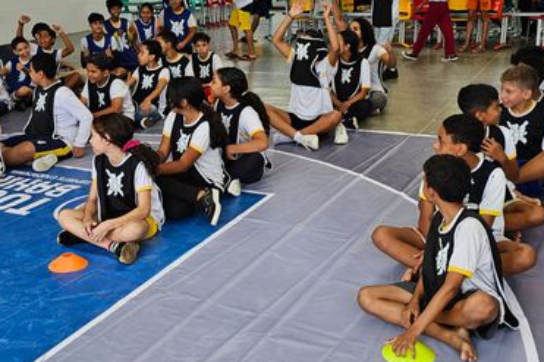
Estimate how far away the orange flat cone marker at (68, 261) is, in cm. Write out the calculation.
Opposite edges: (48, 264), (88, 264)
Actual size parallel to the image plane ≈ 25.7 cm
Apparent size = 88 - 48 = 40 px
Focal length ≈ 740 px
Depth = focal length × actual size / apparent size = 740 × 25.7 / 40 = 475.4 cm
